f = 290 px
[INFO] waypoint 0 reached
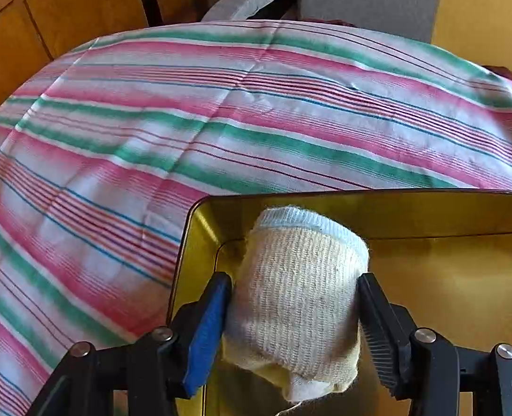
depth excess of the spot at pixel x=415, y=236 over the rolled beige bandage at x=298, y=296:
6.2 cm.
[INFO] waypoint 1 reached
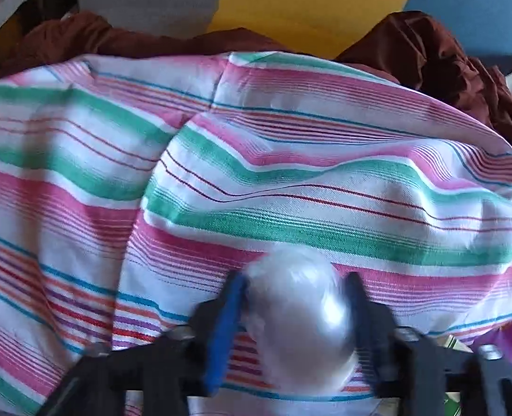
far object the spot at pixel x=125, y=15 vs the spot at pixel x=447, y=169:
The spot at pixel x=125, y=15.
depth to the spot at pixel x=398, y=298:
13.6 cm.
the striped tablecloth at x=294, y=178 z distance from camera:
15.6 cm.
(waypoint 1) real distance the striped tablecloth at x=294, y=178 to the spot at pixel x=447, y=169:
11.1 cm.
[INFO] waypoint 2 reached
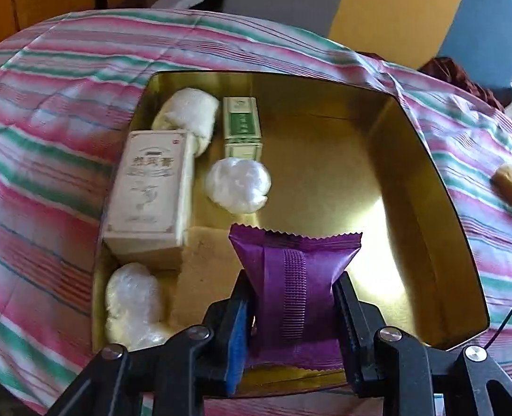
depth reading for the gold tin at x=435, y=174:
23.6 cm.
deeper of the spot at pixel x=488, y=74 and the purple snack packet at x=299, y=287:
The spot at pixel x=488, y=74.
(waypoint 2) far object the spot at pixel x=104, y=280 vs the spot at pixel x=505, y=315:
The spot at pixel x=505, y=315.
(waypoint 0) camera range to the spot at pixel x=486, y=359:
5.8 cm.
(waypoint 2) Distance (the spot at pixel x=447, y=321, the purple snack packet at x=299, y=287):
20.2 cm.
